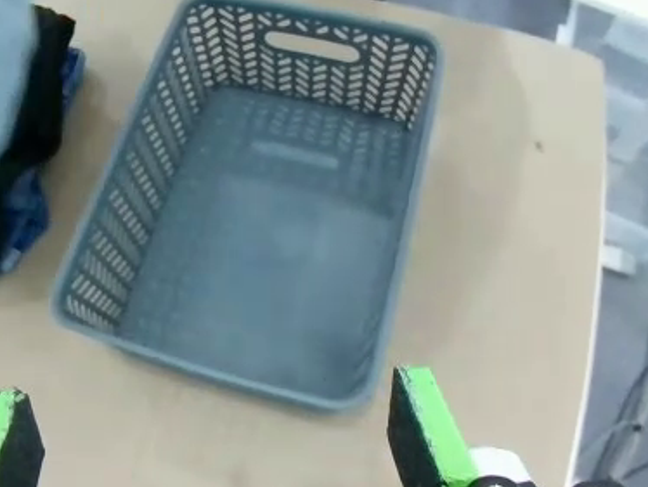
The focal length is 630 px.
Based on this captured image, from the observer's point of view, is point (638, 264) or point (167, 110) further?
point (638, 264)

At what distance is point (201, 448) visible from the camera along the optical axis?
0.48m

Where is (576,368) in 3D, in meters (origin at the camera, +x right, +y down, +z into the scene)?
(0.222, 0.108, 0.516)

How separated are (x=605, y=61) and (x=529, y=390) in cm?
154.6

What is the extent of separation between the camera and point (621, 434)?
4.450 feet

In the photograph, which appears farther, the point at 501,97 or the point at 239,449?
the point at 501,97

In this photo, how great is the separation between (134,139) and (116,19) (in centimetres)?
26.1

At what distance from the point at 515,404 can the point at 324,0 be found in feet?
1.49

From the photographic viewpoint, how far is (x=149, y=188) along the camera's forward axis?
518 mm

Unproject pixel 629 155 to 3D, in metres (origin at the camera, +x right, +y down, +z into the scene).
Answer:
(0.610, -0.170, 1.145)

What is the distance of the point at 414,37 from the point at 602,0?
0.36 m

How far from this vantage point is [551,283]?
54.5 cm

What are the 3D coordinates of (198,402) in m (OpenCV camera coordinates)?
(-0.100, 0.130, 0.496)

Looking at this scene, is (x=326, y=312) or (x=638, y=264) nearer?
(x=326, y=312)

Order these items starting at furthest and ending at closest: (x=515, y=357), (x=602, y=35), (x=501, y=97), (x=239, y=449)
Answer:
(x=602, y=35)
(x=501, y=97)
(x=515, y=357)
(x=239, y=449)

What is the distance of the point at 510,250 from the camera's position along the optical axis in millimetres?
555

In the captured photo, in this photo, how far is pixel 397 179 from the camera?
1.872 ft

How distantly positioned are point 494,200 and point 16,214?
0.44m

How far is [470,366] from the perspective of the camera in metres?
0.52

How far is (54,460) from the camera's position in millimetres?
472

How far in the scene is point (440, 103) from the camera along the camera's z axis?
0.61 metres

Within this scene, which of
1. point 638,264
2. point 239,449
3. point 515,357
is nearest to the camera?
point 239,449

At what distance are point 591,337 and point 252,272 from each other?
1.005 ft
